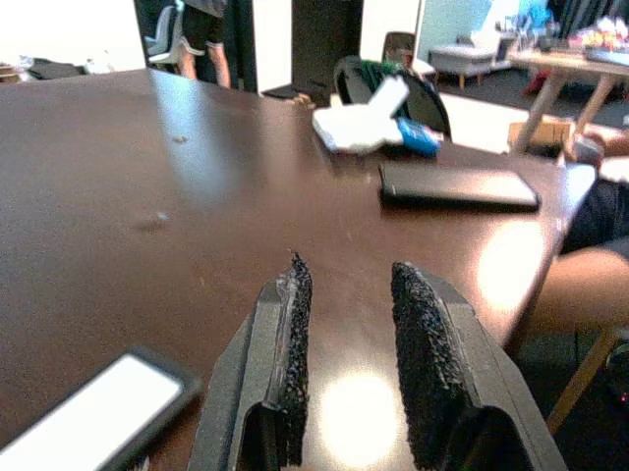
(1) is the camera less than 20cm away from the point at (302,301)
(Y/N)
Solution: Y
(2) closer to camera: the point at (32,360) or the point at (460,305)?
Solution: the point at (460,305)
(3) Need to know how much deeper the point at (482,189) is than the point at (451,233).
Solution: 6.1cm
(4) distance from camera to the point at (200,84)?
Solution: 91.5cm
